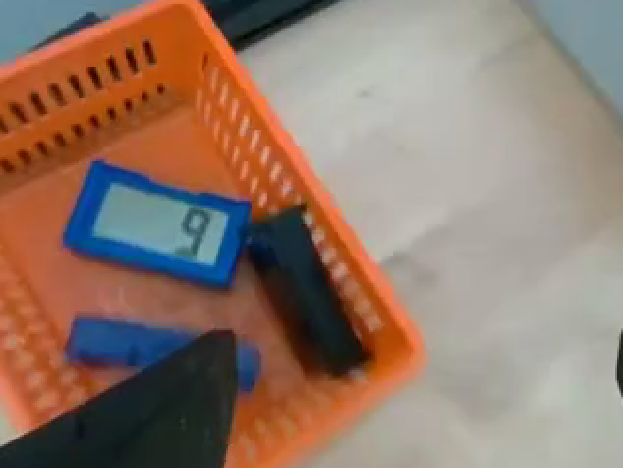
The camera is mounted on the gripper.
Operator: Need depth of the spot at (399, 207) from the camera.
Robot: About 278 mm from the camera.
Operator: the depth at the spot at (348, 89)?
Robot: About 290 mm.
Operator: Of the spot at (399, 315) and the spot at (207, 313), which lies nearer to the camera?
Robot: The spot at (399, 315) is closer.
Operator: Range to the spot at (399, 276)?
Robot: Depth: 269 mm.
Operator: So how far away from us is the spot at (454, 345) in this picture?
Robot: The spot at (454, 345) sits about 264 mm away.
